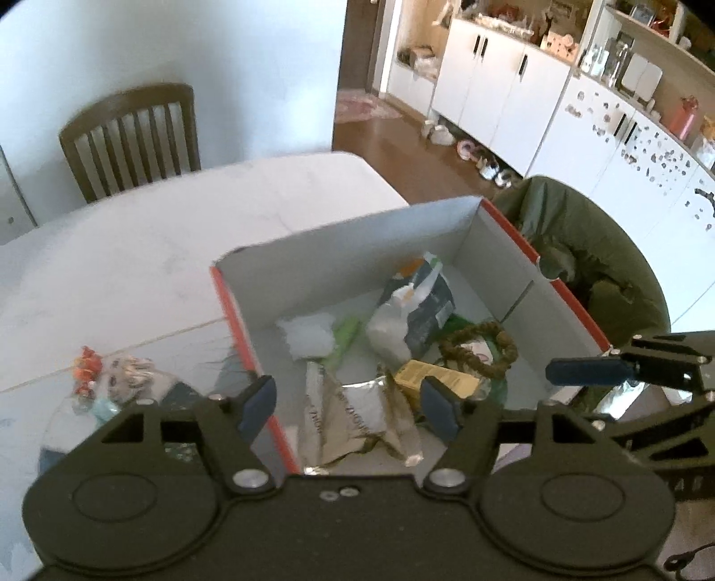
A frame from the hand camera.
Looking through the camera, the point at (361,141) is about 78 inches away.
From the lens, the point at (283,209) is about 16 inches away.
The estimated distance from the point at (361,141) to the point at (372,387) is 80 inches.
